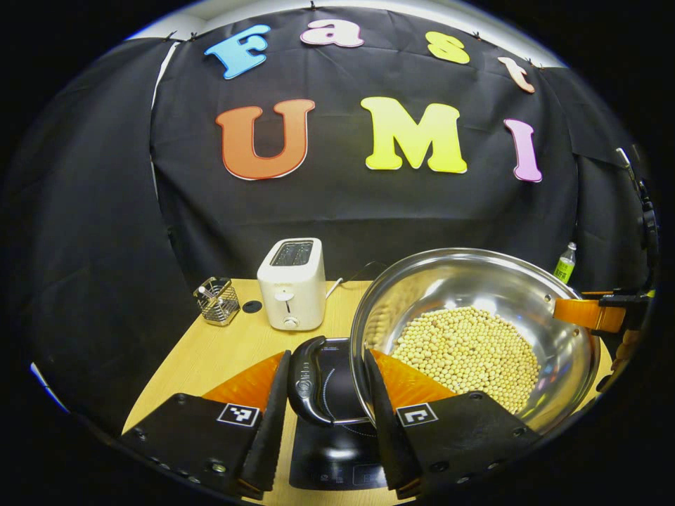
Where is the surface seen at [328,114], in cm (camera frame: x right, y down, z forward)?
(-2.7, -49.2, 57.5)

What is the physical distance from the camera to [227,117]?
539mm

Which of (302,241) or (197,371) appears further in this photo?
(302,241)

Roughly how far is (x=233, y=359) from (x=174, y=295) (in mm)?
485

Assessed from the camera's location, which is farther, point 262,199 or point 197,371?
point 262,199

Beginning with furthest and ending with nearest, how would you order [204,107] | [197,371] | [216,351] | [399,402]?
[204,107], [216,351], [197,371], [399,402]

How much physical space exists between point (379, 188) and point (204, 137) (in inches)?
24.37

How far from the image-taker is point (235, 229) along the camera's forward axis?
2.264 ft

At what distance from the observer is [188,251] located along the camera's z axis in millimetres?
696

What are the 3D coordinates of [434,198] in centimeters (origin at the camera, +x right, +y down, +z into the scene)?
(31.7, -20.4, 67.0)

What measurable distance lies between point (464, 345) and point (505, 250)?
2.602ft

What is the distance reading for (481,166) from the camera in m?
0.60

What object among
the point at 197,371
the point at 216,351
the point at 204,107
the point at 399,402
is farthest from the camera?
the point at 204,107

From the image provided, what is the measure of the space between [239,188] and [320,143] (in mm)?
301

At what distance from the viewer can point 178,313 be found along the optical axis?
0.66 meters

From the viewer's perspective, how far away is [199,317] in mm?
479

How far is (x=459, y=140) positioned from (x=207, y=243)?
0.96m

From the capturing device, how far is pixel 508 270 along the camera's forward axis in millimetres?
219

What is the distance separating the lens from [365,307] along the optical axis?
17.0 centimetres

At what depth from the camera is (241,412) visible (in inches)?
2.37

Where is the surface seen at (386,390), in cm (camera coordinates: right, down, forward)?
(2.4, 7.4, 8.7)

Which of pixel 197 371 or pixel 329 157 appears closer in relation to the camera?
pixel 197 371

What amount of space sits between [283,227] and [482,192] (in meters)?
0.70
